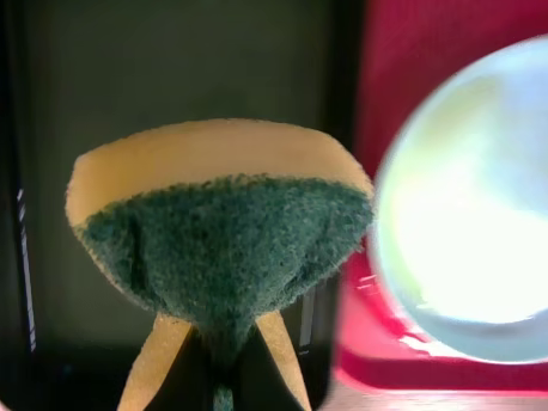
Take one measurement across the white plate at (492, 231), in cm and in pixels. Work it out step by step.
Actual size ≈ 18.3 cm
Edges: (489, 55), (489, 360)
Size in pixels = 360 - 55 = 305 px
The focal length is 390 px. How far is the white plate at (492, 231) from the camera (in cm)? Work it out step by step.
Distance = focal length × actual size / size in pixels = 390 × 18.3 / 305 = 23.4 cm
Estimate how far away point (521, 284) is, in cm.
24.0
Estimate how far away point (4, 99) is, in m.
0.207
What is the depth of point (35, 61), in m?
0.209
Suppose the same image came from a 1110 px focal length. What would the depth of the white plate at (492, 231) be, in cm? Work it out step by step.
Distance = focal length × actual size / size in pixels = 1110 × 18.3 / 305 = 66.6 cm
